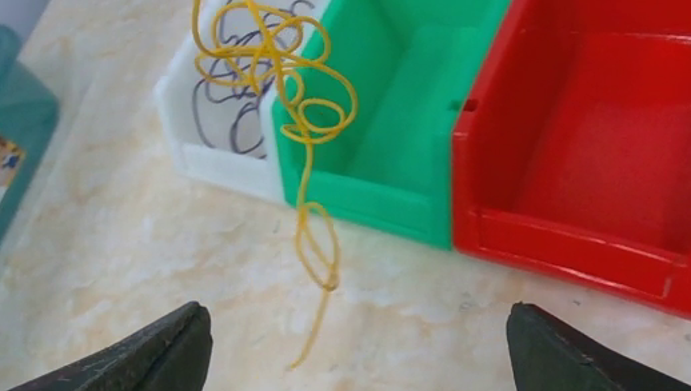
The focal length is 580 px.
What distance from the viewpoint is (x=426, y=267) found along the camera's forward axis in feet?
1.111

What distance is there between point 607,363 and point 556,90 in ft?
0.901

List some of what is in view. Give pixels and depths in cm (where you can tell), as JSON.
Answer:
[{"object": "dark cable", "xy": [235, 134]}, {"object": "red bin", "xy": [624, 83], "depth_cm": 32.9}, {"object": "white bin", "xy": [198, 136], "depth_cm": 43.7}]

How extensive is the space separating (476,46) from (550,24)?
0.178 ft

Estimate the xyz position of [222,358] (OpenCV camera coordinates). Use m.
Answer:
(-0.081, 0.108, 0.380)

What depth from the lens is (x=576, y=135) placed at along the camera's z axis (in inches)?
12.93

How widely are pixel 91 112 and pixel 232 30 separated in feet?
0.816

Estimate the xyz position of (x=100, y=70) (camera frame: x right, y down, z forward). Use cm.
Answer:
(-26.4, -13.5, 64.8)

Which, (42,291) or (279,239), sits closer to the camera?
(279,239)

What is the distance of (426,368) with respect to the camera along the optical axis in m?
0.308

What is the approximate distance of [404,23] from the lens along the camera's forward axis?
41.8cm

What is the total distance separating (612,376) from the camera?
89 mm

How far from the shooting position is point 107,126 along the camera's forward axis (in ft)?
1.927

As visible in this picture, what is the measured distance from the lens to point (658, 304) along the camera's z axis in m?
0.240

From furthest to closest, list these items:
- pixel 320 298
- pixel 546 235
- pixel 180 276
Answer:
pixel 180 276 → pixel 320 298 → pixel 546 235

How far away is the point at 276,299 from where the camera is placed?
1.251 ft

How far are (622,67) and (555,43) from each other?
46 mm

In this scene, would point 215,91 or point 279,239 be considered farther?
point 215,91
